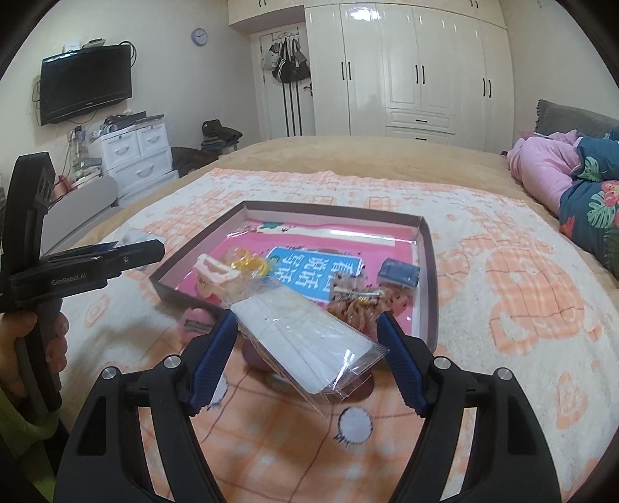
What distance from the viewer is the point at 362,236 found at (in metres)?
0.344

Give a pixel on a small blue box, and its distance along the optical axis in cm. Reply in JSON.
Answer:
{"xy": [399, 272], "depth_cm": 23.2}

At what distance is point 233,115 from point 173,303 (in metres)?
2.950

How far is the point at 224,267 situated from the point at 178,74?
7.880ft

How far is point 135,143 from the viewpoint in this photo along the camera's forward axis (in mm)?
1106

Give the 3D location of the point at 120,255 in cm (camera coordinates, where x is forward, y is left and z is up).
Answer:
(13.1, 13.2, -0.1)

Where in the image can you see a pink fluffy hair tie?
[195,319]

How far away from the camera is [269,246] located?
1.117 ft

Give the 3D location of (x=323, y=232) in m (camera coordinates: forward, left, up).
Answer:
(0.362, -0.025, 0.034)

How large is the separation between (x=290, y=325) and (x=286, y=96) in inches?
135.34

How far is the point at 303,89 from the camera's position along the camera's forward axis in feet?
8.525

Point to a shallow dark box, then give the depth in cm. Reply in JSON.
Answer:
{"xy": [427, 271], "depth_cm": 23.8}

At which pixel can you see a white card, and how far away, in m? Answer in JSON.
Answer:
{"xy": [305, 343], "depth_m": 0.098}

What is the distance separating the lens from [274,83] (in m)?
2.661

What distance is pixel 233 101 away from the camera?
2401 mm

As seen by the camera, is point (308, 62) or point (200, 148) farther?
point (308, 62)

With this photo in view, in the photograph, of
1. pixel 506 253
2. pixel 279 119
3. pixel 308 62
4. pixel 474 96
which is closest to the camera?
pixel 506 253

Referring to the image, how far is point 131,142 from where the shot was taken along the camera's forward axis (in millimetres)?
1072

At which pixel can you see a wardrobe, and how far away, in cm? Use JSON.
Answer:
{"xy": [406, 69], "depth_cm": 174.6}

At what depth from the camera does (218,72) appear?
6.526 feet

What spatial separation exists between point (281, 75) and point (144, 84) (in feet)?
6.252

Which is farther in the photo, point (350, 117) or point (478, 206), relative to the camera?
point (350, 117)
